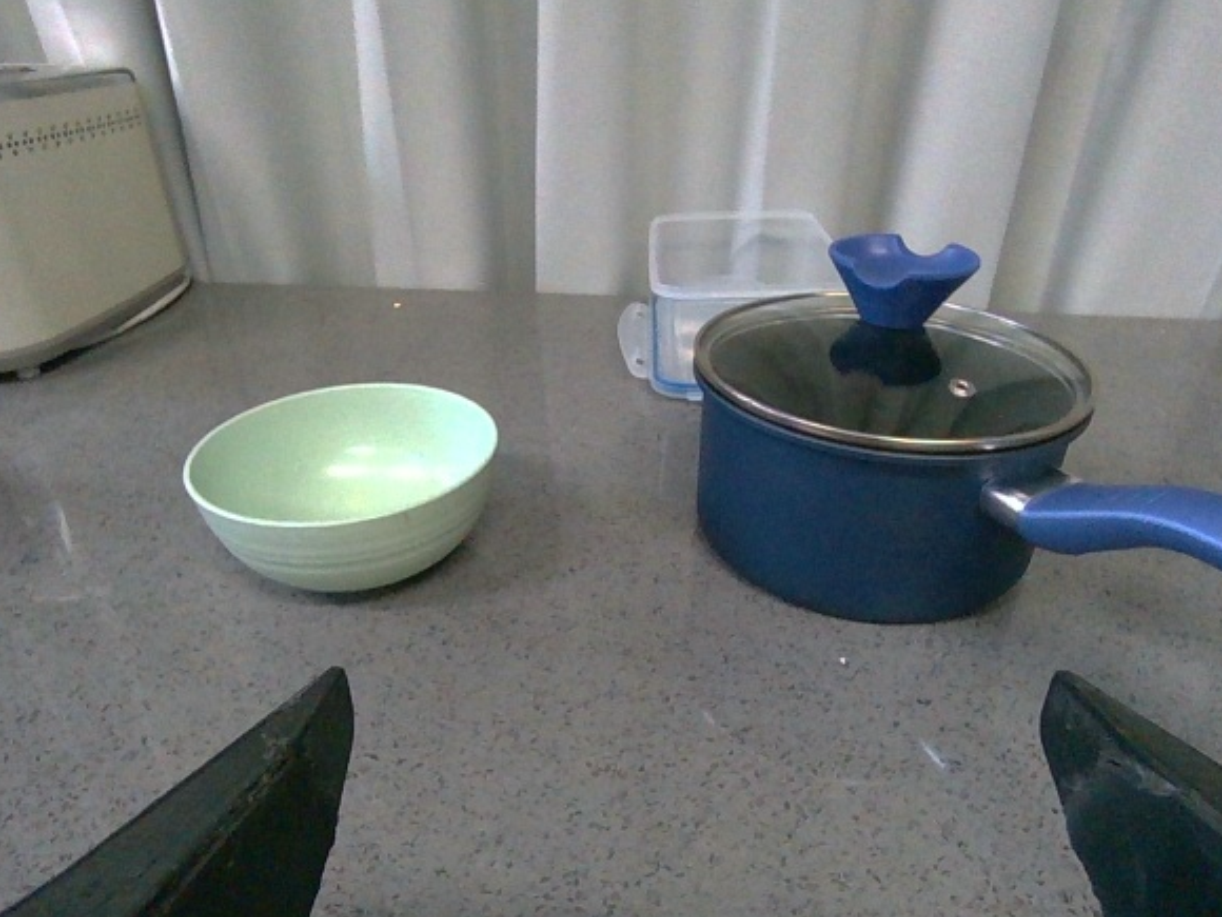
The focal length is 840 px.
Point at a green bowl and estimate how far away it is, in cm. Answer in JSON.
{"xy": [346, 488], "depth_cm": 42.2}
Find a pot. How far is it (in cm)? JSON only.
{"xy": [843, 504], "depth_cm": 32.1}
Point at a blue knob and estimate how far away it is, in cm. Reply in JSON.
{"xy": [898, 287], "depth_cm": 32.9}
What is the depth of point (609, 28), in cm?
63.3
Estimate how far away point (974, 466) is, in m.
0.303
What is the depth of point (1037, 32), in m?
0.599
